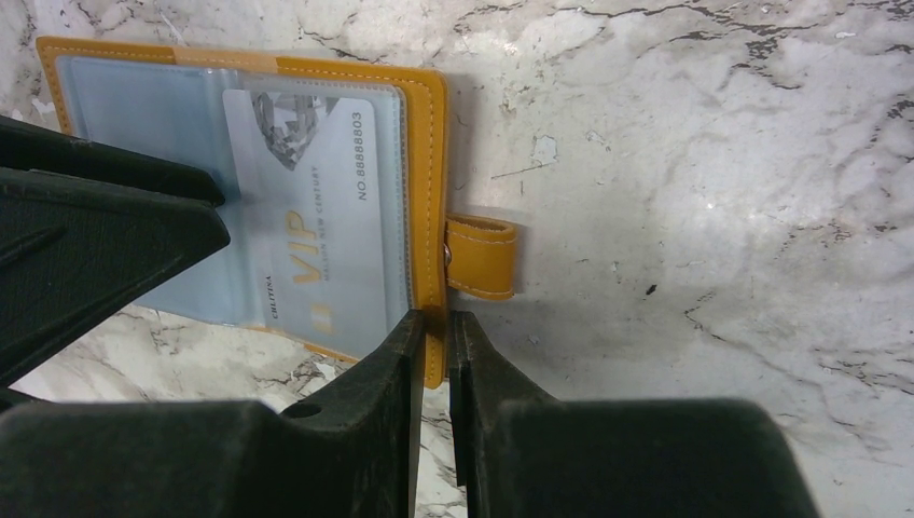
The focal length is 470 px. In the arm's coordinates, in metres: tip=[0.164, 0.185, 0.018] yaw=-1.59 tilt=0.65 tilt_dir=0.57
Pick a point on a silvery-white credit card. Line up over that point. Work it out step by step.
Silvery-white credit card: at (303, 137)
Where the gripper would land: (448, 310)
Error right in the image ≈ -0.038 m
Error up in the image ≈ 0.056 m
Image right, in the arm's axes = (cos(yaw), sin(yaw)) = (cos(-1.59), sin(-1.59)) = (-0.019, -1.000)
Image up, in the arm's axes = (-sin(yaw), cos(yaw)) = (1.000, -0.019)
Move = error right * image right + error up * image up = -0.038 * (-0.019, -1.000) + 0.056 * (1.000, -0.019) = (0.057, 0.037) m
Goal = tip + move = (0.164, 0.185) + (0.057, 0.037) = (0.221, 0.222) m
Length of the move = sqrt(0.057^2 + 0.037^2) = 0.068 m
Lined up to begin with (within 0.02 m)? 0.068 >= 0.02, so no
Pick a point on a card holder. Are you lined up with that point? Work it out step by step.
Card holder: at (172, 89)
Where the gripper would land: (448, 310)
Error right in the image ≈ -0.086 m
Error up in the image ≈ 0.070 m
Image right, in the arm's axes = (cos(yaw), sin(yaw)) = (cos(-1.59), sin(-1.59)) = (-0.019, -1.000)
Image up, in the arm's axes = (-sin(yaw), cos(yaw)) = (1.000, -0.019)
Move = error right * image right + error up * image up = -0.086 * (-0.019, -1.000) + 0.070 * (1.000, -0.019) = (0.072, 0.085) m
Goal = tip + move = (0.164, 0.185) + (0.072, 0.085) = (0.236, 0.270) m
Length of the move = sqrt(0.072^2 + 0.085^2) = 0.111 m
Lined up (within 0.02 m)? 0.111 >= 0.02, so no
